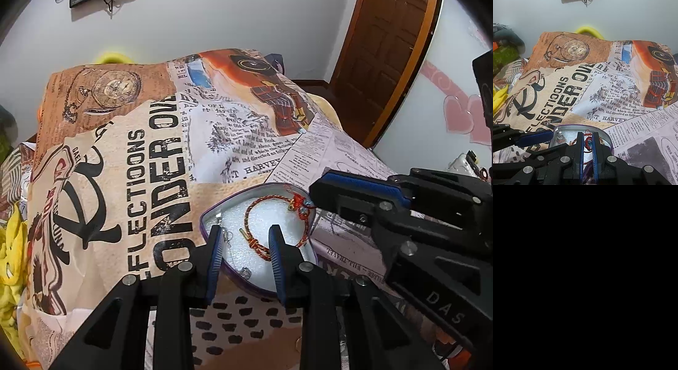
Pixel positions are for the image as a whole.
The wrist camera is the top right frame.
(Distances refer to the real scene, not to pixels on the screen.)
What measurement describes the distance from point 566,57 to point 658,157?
477 mm

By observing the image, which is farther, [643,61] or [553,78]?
[643,61]

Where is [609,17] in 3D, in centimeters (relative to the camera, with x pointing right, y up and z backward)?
(24.9, 79.4, -105.8)

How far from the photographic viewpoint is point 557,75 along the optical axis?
12.68 inches

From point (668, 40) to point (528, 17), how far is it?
5.522 ft

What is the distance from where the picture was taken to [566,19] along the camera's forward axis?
1147 millimetres

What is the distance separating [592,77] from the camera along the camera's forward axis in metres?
0.304

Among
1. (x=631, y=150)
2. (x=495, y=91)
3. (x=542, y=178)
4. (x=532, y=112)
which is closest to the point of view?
(x=542, y=178)

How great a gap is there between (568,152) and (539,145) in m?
0.139

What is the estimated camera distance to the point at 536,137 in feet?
0.457

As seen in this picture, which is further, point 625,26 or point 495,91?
point 625,26

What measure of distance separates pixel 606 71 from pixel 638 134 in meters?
0.206

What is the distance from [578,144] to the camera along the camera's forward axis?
9.2cm

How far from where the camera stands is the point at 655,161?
0.139m

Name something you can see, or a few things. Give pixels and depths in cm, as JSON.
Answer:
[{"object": "tin", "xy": [607, 136], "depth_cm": 16.4}, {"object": "green box", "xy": [499, 58], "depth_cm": 117.8}]

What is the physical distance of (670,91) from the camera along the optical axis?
278 mm

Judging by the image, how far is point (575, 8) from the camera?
1047 millimetres

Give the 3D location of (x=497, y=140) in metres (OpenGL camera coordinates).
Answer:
(-0.104, -0.052, -0.103)
